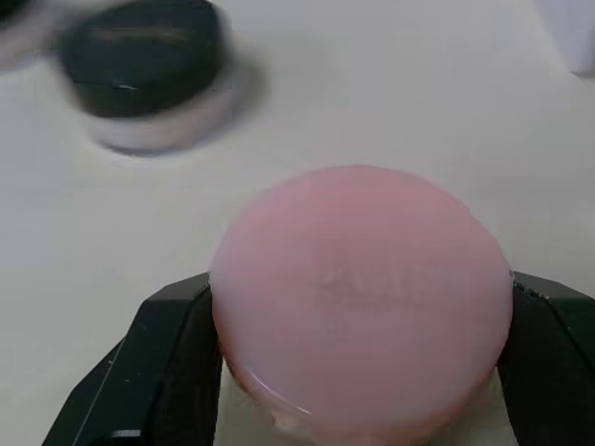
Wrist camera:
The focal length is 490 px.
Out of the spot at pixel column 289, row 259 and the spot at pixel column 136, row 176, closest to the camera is the spot at pixel column 289, row 259.
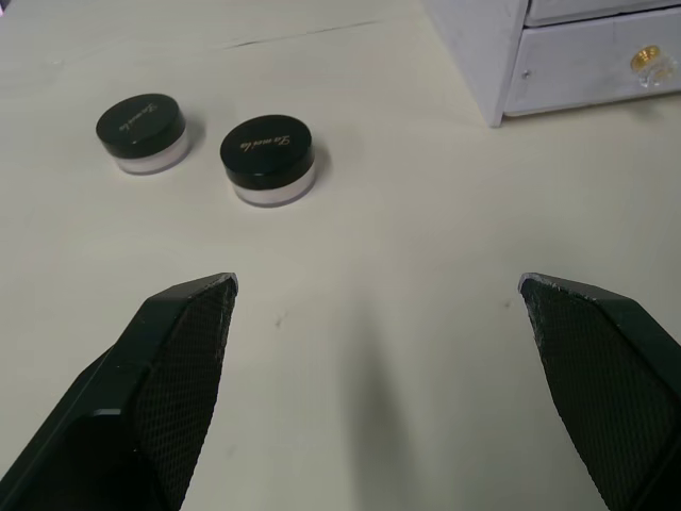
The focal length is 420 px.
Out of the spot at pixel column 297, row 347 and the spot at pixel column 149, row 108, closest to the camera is the spot at pixel column 297, row 347.
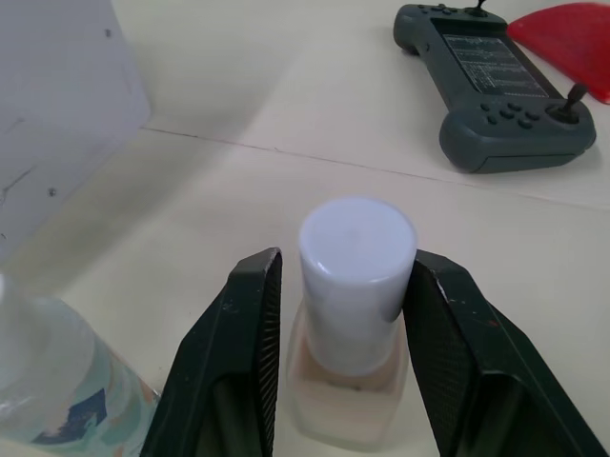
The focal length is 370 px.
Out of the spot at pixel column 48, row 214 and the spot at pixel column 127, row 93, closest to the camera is the spot at pixel column 48, row 214.
